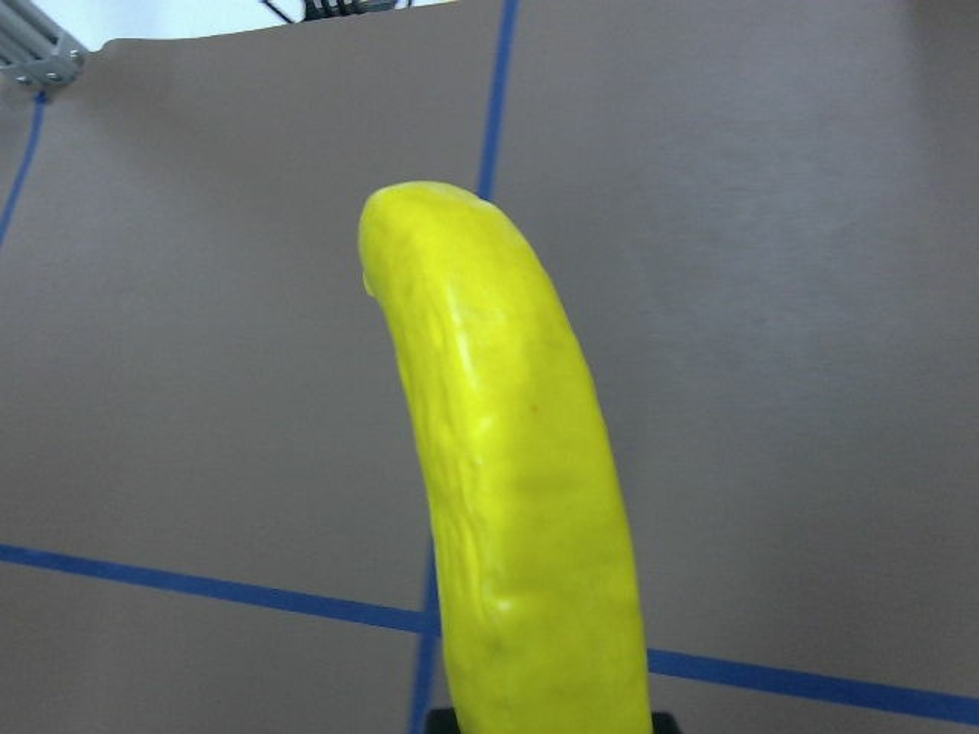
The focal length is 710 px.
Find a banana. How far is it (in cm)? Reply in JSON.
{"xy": [542, 620], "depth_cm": 11.1}
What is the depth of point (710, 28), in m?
0.43
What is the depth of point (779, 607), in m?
0.32
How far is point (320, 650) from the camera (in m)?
0.37
